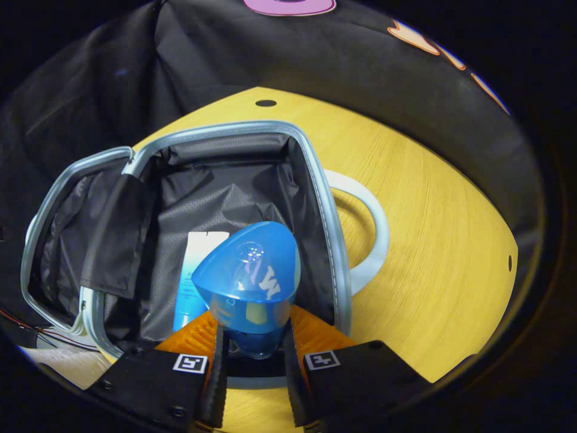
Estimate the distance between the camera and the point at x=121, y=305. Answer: The camera is separated from the point at x=121, y=305 by 11.7 cm.
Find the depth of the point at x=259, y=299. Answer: Looking through the camera, the point at x=259, y=299 is about 6.1 cm away.
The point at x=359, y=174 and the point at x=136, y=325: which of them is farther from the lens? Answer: Of the point at x=359, y=174 and the point at x=136, y=325, the one sitting further away is the point at x=359, y=174.
